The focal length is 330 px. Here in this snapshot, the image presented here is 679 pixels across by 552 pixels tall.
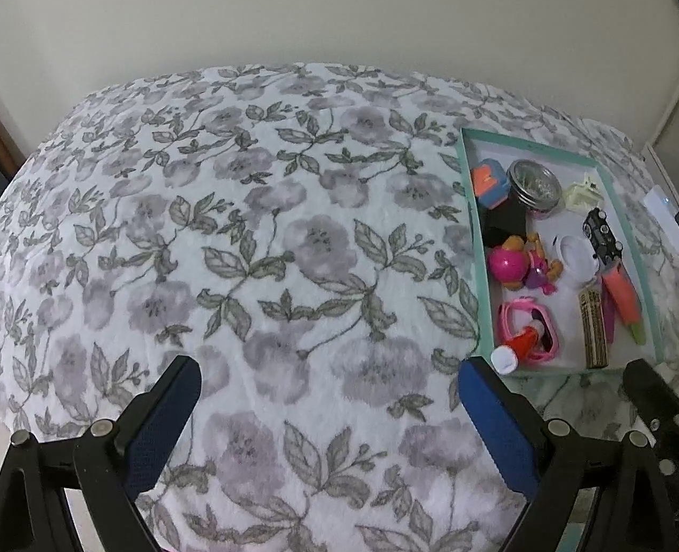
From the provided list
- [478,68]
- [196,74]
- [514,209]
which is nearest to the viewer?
[514,209]

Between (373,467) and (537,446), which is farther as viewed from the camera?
(373,467)

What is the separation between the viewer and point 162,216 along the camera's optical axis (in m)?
0.33

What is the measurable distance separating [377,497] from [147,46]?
85.4 centimetres

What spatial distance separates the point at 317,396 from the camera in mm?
243

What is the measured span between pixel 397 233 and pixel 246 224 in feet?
0.50

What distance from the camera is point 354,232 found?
0.32m

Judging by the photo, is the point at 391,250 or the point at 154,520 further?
the point at 391,250

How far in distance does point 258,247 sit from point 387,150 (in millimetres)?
199

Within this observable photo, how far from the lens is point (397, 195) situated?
0.34 meters

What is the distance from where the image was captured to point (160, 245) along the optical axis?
0.31 metres

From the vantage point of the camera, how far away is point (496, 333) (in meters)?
0.26

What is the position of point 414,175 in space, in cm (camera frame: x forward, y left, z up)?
(35.6, -8.6, 11.5)

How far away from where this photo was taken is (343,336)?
267 millimetres

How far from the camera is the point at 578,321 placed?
263mm

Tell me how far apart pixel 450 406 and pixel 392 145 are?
304 mm

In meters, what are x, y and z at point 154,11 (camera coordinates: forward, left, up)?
(0.425, 0.376, 0.545)

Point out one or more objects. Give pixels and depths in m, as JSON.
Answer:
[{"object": "teal-rimmed tray", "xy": [482, 276], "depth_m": 0.269}, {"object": "flowered bedspread", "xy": [233, 264], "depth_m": 0.301}]
